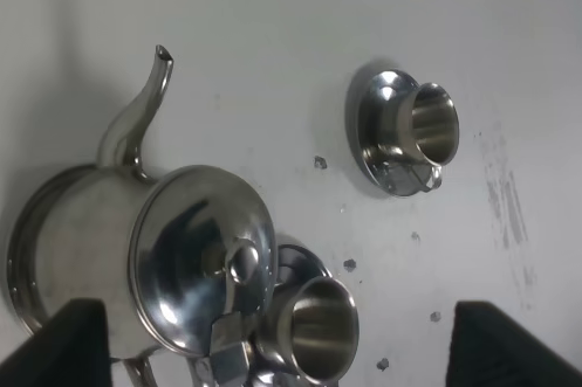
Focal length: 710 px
Checking: how far is the teapot at [146, 258] from my camera right now in cm? Answer in a sentence. From the viewpoint of this photo, the teapot at [146, 258] is 25.9cm away.
Left or right: where is the teapot at [146, 258] relative to the jaws? Answer in a sentence. To bring the tool in line with the teapot at [146, 258], nudge it left.
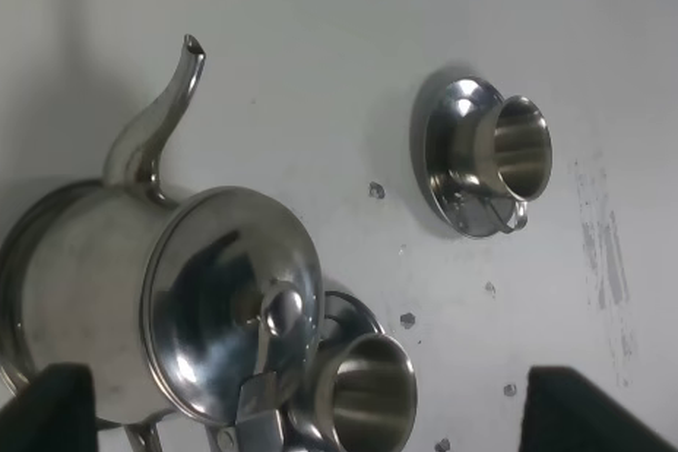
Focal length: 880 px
Checking: how far is the teapot at [152, 304] from my camera right now in cm? Answer in a sentence. From the viewpoint of this photo, the teapot at [152, 304] is 25.8cm away.
Left or right: where is the teapot at [152, 304] relative to the jaws? Answer in a sentence. To bring the tool in line with the teapot at [152, 304], nudge it left.
